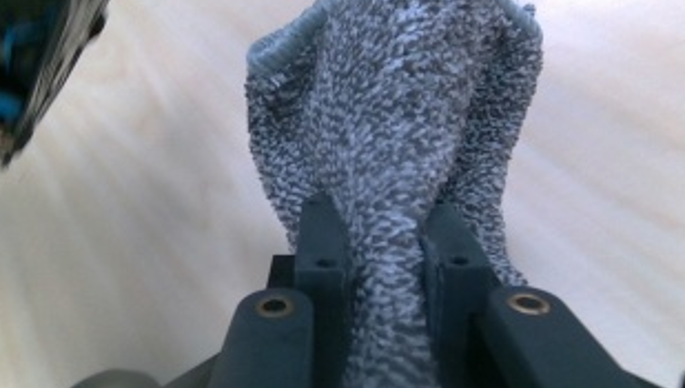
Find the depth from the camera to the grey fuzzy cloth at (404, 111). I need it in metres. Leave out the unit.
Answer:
0.088
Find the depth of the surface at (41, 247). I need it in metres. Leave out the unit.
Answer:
0.232
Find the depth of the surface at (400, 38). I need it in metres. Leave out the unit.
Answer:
0.088
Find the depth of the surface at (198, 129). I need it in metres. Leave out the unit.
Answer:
0.252
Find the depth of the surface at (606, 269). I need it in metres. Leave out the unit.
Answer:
0.174
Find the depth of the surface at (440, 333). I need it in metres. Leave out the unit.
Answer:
0.076
